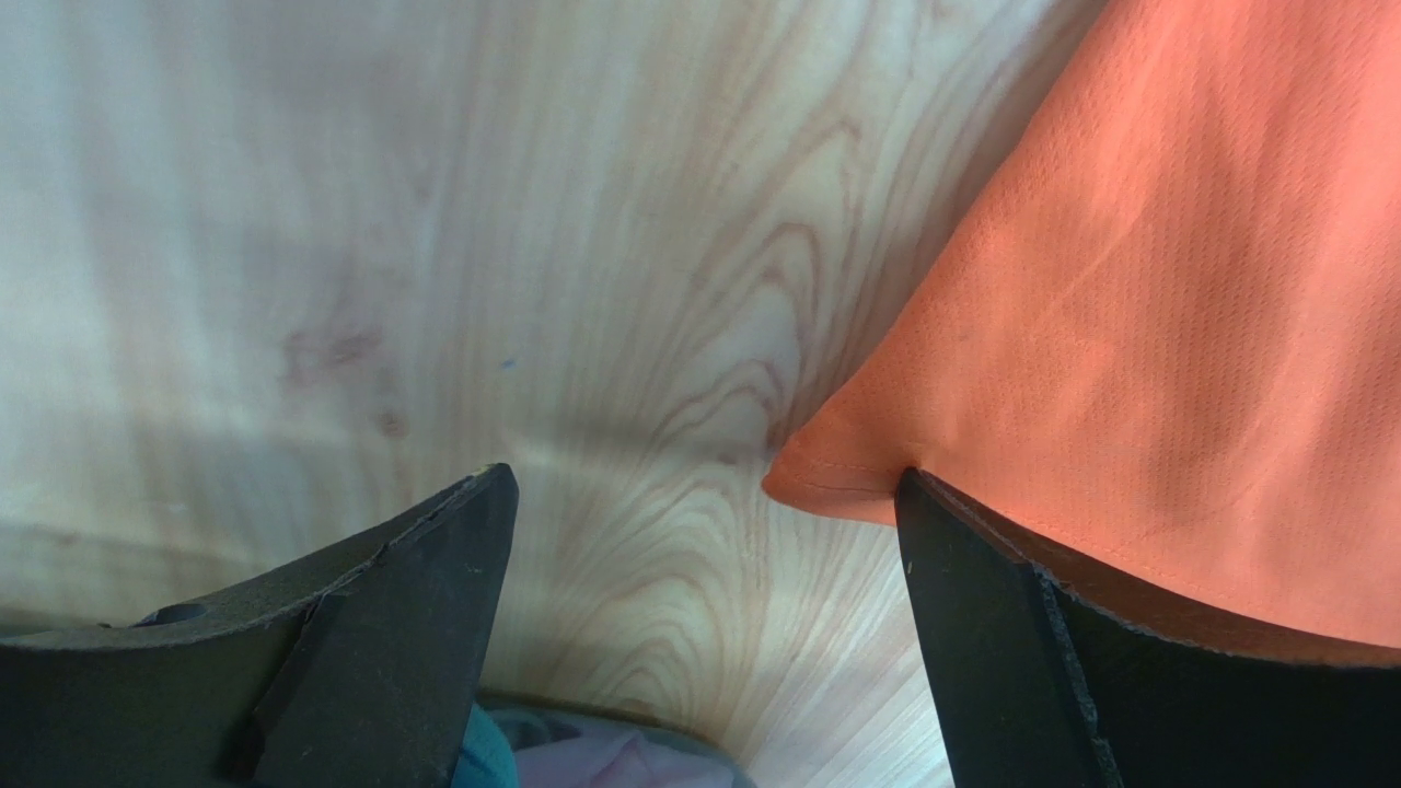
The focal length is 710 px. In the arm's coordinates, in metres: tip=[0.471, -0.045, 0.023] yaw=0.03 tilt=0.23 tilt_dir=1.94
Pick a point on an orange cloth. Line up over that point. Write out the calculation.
Orange cloth: pixel (1131, 373)
Where the gripper would land: (710, 459)
Offset right in the picture ≈ 0.082 m
Offset up in the picture ≈ 0.028 m
Picture right, in the arm's axes = (cos(yaw), sin(yaw)) = (cos(0.03), sin(0.03)) = (1.000, 0.030)
Picture up, in the arm's axes = (-sin(yaw), cos(yaw)) = (-0.030, 1.000)
Move = offset right · picture right + offset up · picture up = 0.082 · (1.000, 0.030) + 0.028 · (-0.030, 1.000) = (0.081, 0.030) m
Target = tip + move = (0.471, -0.045) + (0.081, 0.030) = (0.552, -0.015) m
Distance to move = √(0.081² + 0.030²) = 0.086 m
Lined up already (within 0.02 m)? 0.086 ≥ 0.02, so no
